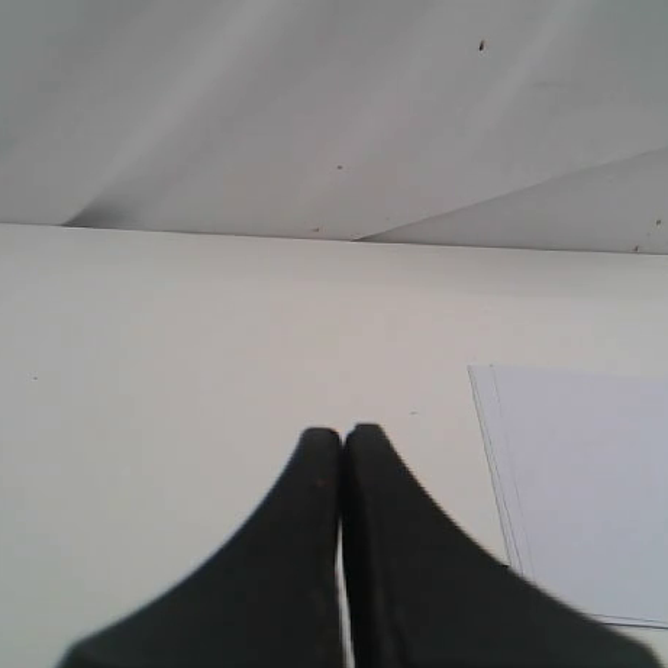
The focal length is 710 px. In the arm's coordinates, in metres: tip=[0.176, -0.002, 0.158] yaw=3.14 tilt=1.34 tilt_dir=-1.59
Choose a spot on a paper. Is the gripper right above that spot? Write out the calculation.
Paper: pixel (658, 491)
Going straight down, the gripper lands: below the picture
Error right in the picture: about 0.192 m
Error up in the picture: about 0.200 m
Picture right, in the arm's axes = (cos(yaw), sin(yaw)) = (cos(3.14), sin(3.14)) = (-1.000, 0.002)
Picture up, in the arm's axes = (-sin(yaw), cos(yaw)) = (-0.002, -1.000)
Move = error right * picture right + error up * picture up = 0.192 * (-1.000, 0.002) + 0.200 * (-0.002, -1.000) = (-0.192, -0.200) m
New position = tip + move = (0.176, -0.002) + (-0.192, -0.200) = (-0.016, -0.202) m
Length of the move = sqrt((-0.192)^2 + (-0.200)^2) = 0.277 m
Lined up (within 0.02 m)? 0.277 >= 0.02, so no
